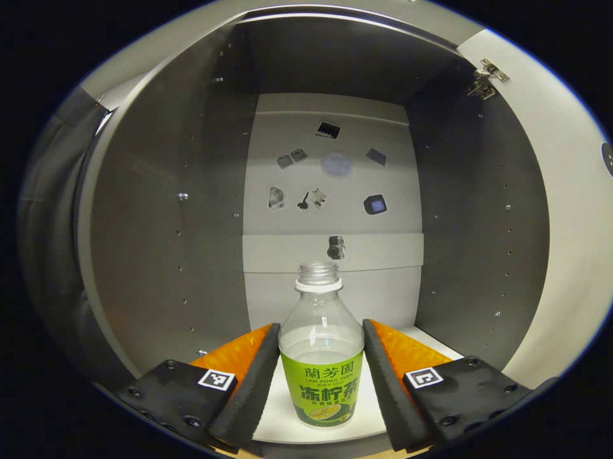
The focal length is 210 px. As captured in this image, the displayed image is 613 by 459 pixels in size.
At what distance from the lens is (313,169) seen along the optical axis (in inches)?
14.53

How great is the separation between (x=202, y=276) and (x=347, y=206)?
0.275 meters

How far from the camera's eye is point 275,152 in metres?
0.368

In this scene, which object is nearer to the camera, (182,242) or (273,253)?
(182,242)

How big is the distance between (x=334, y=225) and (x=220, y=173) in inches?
8.54

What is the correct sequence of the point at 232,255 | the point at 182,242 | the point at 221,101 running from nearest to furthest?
1. the point at 182,242
2. the point at 221,101
3. the point at 232,255

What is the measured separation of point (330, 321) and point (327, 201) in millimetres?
281

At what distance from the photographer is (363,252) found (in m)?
0.360

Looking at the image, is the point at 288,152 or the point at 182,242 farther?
the point at 288,152

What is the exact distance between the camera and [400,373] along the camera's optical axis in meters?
0.067

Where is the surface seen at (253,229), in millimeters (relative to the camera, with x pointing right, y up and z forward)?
(-96, 1, 358)

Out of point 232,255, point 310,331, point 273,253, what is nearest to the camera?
point 310,331

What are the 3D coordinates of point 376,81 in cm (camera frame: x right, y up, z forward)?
(14.2, 36.4, 30.6)

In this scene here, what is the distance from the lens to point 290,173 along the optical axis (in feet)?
1.203

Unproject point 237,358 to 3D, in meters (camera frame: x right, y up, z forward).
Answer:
(-0.040, -0.082, 0.088)

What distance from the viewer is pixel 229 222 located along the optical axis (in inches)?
11.54

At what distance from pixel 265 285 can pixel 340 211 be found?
20.6 cm

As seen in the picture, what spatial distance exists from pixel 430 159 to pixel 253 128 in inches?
14.54

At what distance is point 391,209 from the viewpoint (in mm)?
371

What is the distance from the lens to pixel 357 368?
0.107 metres

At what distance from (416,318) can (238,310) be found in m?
0.369

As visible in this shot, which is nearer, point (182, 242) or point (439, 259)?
point (182, 242)

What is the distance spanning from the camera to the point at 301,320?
11.7 cm
